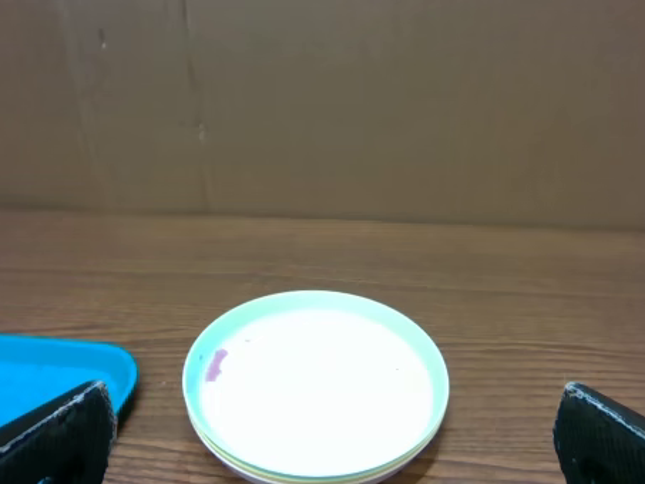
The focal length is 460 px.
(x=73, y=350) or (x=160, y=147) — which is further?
(x=160, y=147)

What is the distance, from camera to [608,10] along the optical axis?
1.630ft

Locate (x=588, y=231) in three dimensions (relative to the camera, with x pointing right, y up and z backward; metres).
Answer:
(0.363, 0.015, -0.618)

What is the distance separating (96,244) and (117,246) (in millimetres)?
28

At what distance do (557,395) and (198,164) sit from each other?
486 millimetres

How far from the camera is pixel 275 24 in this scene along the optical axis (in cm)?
52.6

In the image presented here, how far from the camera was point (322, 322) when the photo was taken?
398 mm

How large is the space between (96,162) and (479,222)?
0.525 meters

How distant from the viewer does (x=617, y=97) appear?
0.541m

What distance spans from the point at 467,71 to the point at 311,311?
1.129 ft

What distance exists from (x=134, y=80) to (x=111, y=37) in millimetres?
52

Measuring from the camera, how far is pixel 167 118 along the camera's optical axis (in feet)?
1.925

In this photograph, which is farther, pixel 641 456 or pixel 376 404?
pixel 376 404

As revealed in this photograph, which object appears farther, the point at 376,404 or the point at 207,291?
the point at 207,291

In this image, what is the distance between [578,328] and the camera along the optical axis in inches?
16.67

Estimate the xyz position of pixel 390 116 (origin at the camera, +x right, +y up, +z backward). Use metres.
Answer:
(0.085, 0.156, -0.569)

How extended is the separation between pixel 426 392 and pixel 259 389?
0.391 feet

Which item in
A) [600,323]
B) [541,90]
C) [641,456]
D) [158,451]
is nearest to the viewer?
[641,456]

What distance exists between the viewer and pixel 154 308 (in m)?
0.447

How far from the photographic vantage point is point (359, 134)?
0.582m

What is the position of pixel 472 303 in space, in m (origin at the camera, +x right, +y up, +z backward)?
(0.149, -0.062, -0.458)

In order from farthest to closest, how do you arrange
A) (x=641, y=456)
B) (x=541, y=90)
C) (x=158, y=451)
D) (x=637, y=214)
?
1. (x=637, y=214)
2. (x=541, y=90)
3. (x=158, y=451)
4. (x=641, y=456)

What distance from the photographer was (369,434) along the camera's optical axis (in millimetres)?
304
